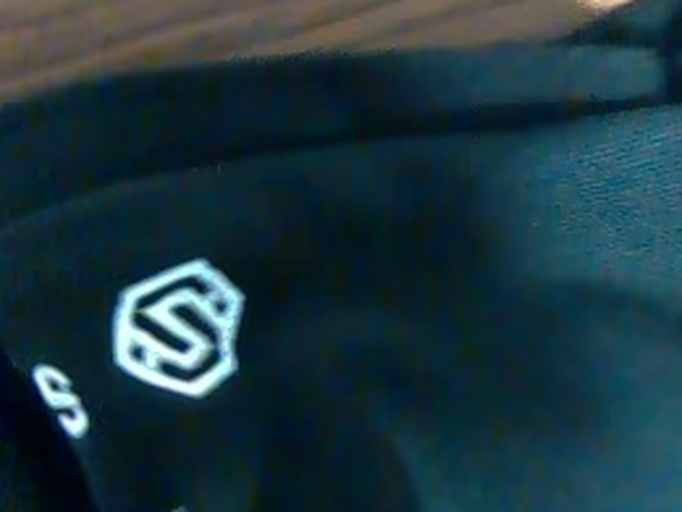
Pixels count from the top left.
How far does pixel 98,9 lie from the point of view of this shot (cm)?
Maybe 13.0cm.
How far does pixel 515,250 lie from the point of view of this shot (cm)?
Maybe 12.7cm.
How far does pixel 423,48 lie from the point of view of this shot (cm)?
Maybe 14.1cm.
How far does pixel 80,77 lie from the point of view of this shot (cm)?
Maybe 13.1cm.
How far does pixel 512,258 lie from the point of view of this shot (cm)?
Maybe 12.7cm.
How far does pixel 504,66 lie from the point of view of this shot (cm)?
Maybe 12.7cm.
